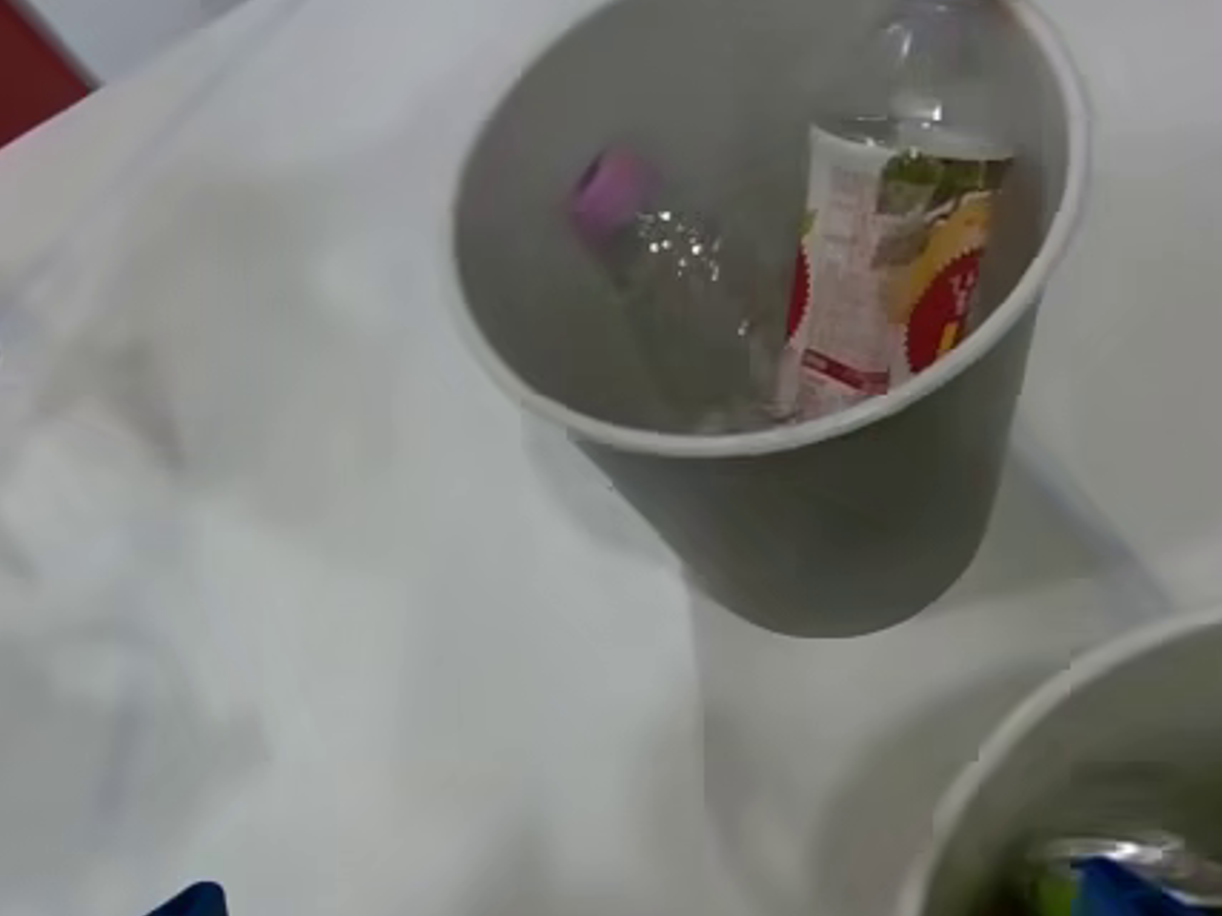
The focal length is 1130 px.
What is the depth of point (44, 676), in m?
0.635
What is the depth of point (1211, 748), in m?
0.308
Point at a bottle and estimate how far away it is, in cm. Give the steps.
Position in the image: (908, 161)
Opposite edges: (811, 149), (1004, 174)
Span in pixels = √((1004 − 811)² + (174 − 149)²) = 195 px
True span ≈ 6.2 cm
Depth = focal length × true span / span in pixels = 1130 × 6.2 / 195 = 35.9 cm
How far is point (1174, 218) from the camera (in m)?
0.556
